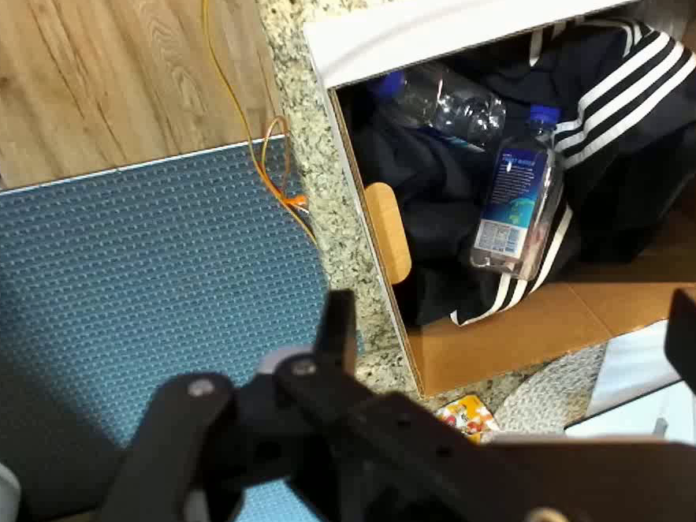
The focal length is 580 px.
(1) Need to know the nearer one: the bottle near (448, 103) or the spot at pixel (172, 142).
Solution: Going with the bottle near (448, 103).
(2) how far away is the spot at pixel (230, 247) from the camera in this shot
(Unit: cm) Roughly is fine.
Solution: Maybe 153 cm.
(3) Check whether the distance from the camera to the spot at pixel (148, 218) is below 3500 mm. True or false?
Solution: true
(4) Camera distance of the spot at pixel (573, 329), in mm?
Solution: 550 mm from the camera.
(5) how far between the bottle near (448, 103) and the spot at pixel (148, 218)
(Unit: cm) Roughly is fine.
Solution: roughly 110 cm
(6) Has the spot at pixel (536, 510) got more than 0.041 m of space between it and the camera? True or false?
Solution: true
